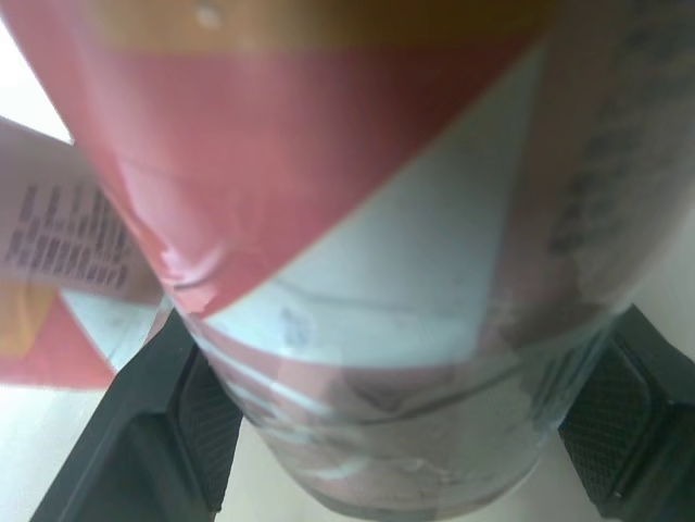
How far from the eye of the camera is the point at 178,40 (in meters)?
0.038

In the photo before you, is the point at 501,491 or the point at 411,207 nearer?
the point at 411,207

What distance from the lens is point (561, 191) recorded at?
46 mm

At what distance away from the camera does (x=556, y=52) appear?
0.037 metres

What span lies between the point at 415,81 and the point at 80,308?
12.0 centimetres

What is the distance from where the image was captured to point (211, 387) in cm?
6.7

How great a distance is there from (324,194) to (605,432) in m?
0.057

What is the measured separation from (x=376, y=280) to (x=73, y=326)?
109 millimetres

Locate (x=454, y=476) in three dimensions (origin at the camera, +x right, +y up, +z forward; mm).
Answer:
(16, -32, 63)

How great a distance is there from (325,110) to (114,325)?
11.5cm

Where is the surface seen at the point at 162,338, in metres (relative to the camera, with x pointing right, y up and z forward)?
(-0.030, -0.012, 0.067)

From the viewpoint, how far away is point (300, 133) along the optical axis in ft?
0.133

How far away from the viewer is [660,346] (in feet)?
0.202

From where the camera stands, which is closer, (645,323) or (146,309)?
(645,323)

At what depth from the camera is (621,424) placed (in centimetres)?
6.1

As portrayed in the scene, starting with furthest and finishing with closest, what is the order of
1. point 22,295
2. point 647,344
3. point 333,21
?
1. point 22,295
2. point 647,344
3. point 333,21

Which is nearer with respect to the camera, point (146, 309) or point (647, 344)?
point (647, 344)

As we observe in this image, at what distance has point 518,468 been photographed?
0.070 meters

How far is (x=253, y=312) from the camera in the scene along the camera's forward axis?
57mm

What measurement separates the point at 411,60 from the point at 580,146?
20 millimetres

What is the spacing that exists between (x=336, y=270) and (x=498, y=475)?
46mm

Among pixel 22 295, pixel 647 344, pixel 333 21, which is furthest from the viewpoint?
pixel 22 295

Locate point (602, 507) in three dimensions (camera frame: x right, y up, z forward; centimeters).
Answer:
(3.9, -3.8, 6.5)
